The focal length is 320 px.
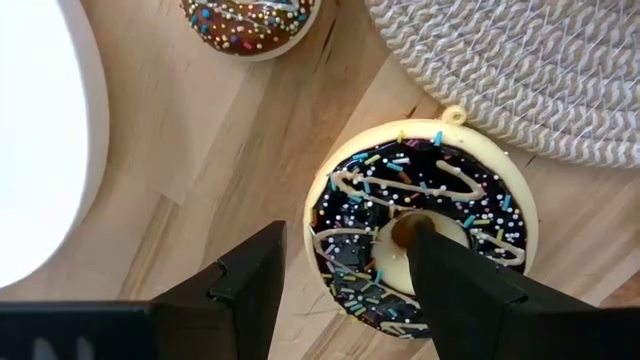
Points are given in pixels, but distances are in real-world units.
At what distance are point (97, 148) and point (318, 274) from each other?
101 millimetres

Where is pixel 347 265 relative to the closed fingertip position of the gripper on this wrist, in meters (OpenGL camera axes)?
(-0.001, -0.010, -0.003)

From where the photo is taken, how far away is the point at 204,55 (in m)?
0.125

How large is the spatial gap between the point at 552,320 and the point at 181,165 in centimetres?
13.5

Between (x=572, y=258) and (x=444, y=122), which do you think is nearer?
(x=444, y=122)

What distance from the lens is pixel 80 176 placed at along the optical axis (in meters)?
0.126

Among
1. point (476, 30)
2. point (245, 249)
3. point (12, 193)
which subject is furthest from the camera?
point (12, 193)

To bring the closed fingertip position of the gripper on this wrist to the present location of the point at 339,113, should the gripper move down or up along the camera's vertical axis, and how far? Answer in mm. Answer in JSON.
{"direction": "up", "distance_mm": 46}

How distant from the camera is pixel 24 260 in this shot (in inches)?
5.33

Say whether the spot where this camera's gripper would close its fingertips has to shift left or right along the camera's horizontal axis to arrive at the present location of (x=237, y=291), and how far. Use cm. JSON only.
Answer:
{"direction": "left", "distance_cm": 2.6}

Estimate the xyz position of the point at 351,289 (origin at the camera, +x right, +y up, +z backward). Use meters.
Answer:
(0.010, -0.038, -0.116)

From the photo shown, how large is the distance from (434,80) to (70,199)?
0.147 metres

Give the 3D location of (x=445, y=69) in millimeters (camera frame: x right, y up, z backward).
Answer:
(42, 39, -111)

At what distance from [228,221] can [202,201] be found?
0.014m

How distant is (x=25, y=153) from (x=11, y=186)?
1.7 cm

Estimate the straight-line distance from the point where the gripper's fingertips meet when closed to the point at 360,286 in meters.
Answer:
0.019

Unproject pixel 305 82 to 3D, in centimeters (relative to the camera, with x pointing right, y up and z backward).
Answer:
(-0.7, 3.9, -12.5)

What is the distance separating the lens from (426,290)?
90mm

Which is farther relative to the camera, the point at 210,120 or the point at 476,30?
the point at 210,120

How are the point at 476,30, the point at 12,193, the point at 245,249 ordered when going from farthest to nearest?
1. the point at 12,193
2. the point at 476,30
3. the point at 245,249

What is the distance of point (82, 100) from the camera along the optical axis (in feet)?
0.383

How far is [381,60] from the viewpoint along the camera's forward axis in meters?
0.119

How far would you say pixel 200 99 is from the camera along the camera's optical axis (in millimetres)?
130

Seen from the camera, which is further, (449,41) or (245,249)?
(449,41)

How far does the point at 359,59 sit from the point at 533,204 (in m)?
0.078

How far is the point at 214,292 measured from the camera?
0.199 feet

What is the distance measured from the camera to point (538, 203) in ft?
0.424
